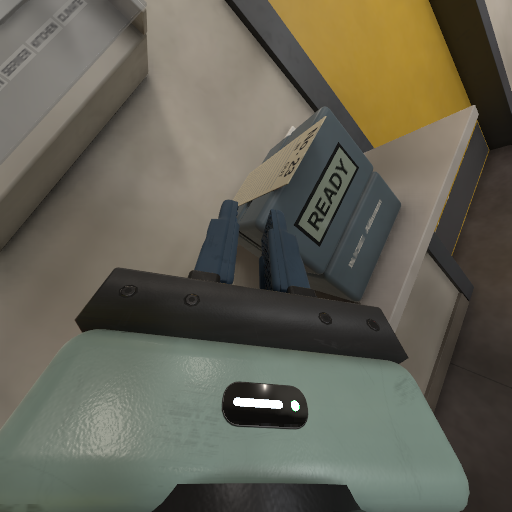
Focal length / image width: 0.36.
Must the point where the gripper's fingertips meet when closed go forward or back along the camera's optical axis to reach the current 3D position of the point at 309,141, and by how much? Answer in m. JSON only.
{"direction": "forward", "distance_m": 0.047}

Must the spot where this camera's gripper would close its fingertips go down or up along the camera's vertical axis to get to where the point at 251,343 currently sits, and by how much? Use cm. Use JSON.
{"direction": "down", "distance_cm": 5.0}

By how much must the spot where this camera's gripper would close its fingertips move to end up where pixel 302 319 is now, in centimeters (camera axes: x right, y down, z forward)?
(1.9, 4.6, -8.7)

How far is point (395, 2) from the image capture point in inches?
28.11

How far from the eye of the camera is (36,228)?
27.5 cm

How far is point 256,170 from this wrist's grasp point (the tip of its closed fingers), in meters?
0.21

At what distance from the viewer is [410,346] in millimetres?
707

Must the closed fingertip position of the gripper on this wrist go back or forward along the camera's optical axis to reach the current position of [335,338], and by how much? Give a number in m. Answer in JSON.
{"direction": "back", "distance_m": 0.089}

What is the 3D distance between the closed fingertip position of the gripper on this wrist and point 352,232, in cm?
16.6

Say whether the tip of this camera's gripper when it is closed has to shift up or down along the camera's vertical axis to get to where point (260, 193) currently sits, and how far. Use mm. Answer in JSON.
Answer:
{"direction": "up", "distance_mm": 48}

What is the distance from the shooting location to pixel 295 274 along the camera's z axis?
0.10 meters

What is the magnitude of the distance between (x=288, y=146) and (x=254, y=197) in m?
0.08

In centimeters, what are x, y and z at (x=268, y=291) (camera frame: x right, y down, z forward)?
(0.4, 1.2, 7.0)

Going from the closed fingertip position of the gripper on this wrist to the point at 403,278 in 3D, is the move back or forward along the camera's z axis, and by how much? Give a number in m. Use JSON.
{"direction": "forward", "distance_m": 0.099}

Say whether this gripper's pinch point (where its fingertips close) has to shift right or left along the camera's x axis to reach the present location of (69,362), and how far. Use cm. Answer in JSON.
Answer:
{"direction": "left", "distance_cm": 3.4}

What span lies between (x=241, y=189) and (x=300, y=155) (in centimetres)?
16.2

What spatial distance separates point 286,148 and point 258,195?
7.3cm

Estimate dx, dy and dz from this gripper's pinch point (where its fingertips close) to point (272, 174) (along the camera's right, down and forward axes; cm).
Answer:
(2.4, -7.1, 8.9)

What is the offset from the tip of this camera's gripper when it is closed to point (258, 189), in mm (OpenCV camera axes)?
(7, -58, 103)

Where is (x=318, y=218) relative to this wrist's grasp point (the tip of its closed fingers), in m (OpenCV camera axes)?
(0.075, -0.017, 0.080)
